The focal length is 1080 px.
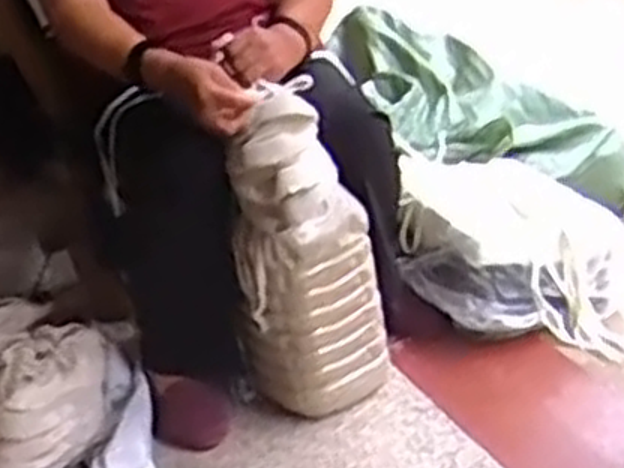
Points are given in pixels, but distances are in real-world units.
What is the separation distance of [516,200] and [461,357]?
310 mm

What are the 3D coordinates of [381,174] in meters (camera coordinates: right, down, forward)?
(0.105, -0.086, 1.586)

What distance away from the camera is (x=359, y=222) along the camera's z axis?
150.4cm

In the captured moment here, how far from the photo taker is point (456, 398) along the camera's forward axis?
1556 millimetres

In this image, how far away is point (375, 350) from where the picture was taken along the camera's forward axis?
1.58 meters

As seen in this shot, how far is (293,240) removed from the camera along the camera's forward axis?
146.9 centimetres

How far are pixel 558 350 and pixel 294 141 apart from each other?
0.54 m

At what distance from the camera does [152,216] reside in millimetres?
1631

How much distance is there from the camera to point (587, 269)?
1.69 m

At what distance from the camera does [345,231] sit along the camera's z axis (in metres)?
1.49

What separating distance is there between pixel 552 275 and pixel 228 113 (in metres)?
0.58

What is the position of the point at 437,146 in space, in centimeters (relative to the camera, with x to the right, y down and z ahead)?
(22.6, -15.6, 191.9)

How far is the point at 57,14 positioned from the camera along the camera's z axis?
5.039 feet

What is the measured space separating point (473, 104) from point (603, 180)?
32.7 centimetres

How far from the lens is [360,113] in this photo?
1.51 metres

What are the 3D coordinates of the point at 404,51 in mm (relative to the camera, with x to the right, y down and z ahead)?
(198, -381, 2280)

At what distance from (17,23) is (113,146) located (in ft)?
1.07

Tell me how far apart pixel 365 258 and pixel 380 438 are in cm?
25.2
